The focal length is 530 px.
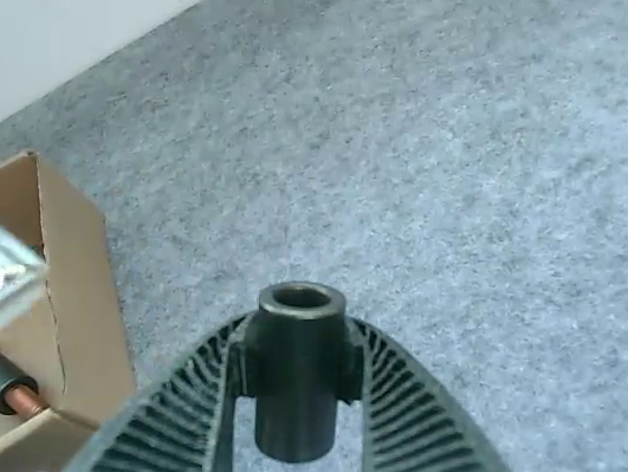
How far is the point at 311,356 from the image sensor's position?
4.40 inches

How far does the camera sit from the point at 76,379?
0.194 m

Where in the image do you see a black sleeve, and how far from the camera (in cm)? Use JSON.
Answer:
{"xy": [295, 392], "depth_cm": 11.4}

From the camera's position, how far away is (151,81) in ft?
1.212

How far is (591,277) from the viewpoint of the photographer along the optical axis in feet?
0.634

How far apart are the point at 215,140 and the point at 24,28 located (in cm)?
18.0

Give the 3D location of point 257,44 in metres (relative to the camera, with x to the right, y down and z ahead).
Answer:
(-0.037, -0.126, 0.351)

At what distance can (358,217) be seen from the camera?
0.244 m

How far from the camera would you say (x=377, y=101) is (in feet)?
0.925

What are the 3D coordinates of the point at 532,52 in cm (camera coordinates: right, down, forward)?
(11.0, -9.2, 26.4)

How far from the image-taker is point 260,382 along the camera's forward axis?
0.383 ft

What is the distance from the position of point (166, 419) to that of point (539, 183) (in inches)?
7.29

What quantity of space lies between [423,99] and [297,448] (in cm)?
20.1

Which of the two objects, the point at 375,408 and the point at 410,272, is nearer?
the point at 375,408

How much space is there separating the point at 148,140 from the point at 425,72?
0.172 meters

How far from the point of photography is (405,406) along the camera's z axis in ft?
0.312

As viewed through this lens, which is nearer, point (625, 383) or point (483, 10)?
point (625, 383)

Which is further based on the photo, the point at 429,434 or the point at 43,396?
the point at 43,396
